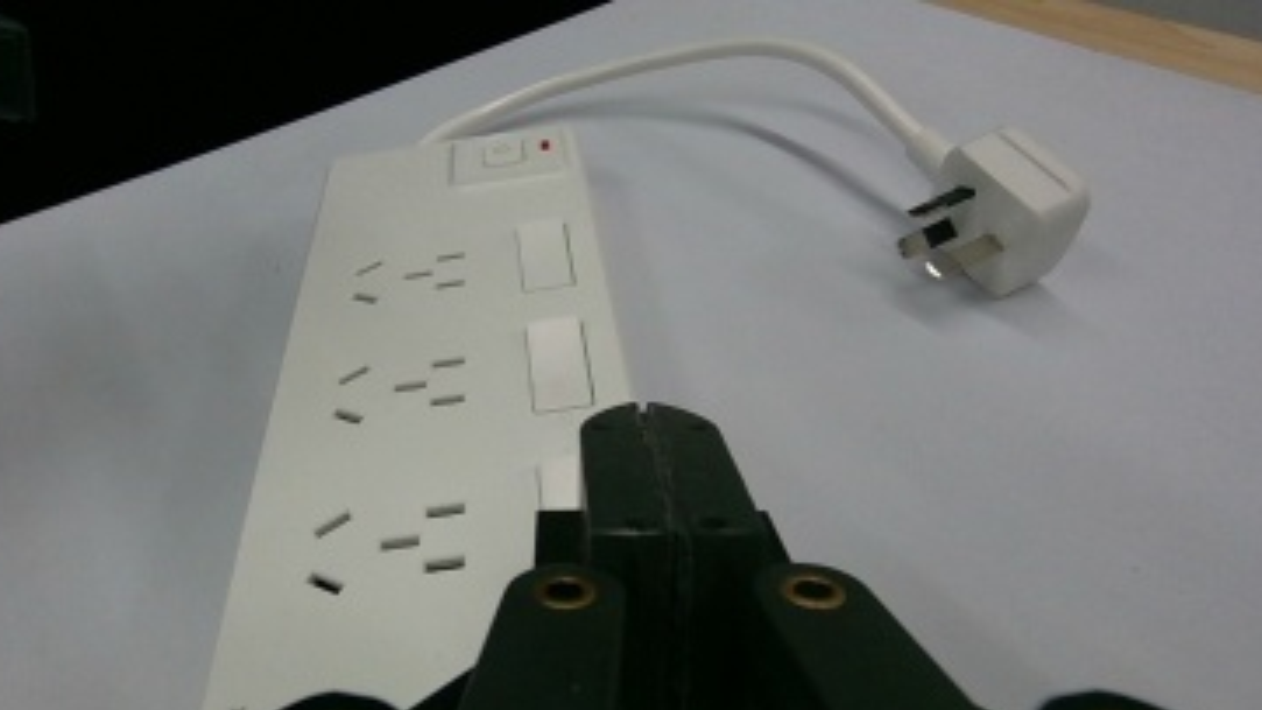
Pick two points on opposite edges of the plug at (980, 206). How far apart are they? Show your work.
True span ≈ 3.9 cm
Edge pixels: (935, 176), (1057, 258)
Apparent span = √((1057 - 935)² + (258 - 176)²) = 147 px
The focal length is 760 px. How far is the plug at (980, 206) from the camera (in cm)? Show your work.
Distance = focal length × true span / apparent span = 760 × 3.9 / 147 = 20.2 cm
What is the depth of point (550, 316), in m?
0.191
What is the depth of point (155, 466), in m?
0.205
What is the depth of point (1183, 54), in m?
0.334
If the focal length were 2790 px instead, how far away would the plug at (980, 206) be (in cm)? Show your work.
Distance = focal length × true span / apparent span = 2790 × 3.9 / 147 = 74.0 cm
